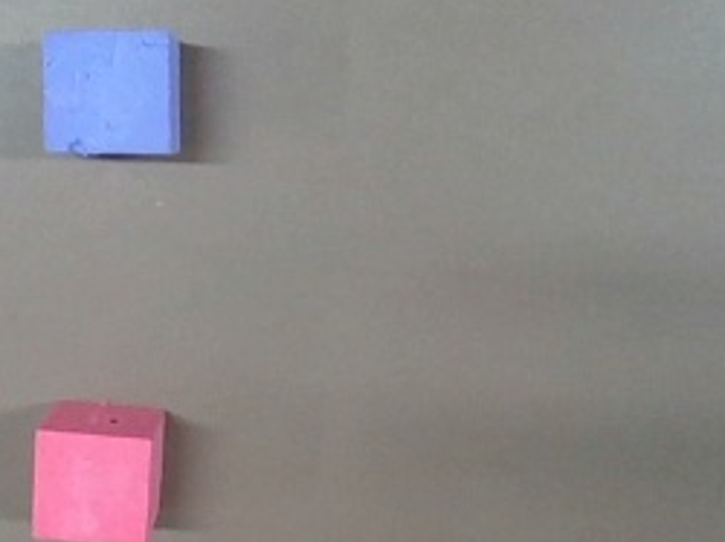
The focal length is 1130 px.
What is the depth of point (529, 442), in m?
0.622
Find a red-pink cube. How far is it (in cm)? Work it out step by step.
Pixel: (97, 479)
Edge pixels: (32, 468), (162, 478)
Span in the image = √((162 - 32)² + (478 - 468)²) = 130 px
Actual span ≈ 6.7 cm
Distance = focal length · actual span / span in the image = 1130 · 6.7 / 130 = 58.2 cm
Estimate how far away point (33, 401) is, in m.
0.631
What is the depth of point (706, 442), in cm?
61.8
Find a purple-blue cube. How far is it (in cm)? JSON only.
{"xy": [111, 94], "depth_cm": 54.4}
